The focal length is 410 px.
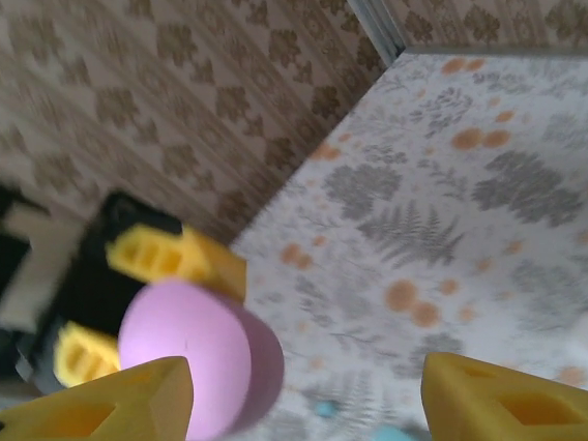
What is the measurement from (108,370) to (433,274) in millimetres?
382

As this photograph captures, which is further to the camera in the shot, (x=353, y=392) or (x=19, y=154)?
(x=19, y=154)

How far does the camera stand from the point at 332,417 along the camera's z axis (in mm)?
433

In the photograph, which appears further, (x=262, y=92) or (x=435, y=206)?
(x=262, y=92)

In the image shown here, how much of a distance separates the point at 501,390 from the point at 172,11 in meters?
0.713

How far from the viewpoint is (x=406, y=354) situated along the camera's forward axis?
1.388ft

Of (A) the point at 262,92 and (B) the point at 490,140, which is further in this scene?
(A) the point at 262,92

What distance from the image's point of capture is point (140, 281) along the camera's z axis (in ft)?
0.670

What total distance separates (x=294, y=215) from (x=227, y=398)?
57.8 cm

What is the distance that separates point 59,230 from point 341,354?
360mm

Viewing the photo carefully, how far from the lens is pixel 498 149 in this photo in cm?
50.0

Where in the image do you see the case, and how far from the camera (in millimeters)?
(198,359), 119 millimeters

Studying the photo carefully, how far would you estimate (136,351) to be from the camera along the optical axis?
0.132 metres

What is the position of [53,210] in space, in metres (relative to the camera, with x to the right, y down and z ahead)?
(-0.393, -0.016, 0.663)

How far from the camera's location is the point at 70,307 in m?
0.183

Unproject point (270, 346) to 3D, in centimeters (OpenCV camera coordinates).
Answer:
(-0.7, 3.9, 12.7)

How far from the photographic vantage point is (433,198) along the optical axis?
52.2 centimetres

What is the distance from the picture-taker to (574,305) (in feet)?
1.152
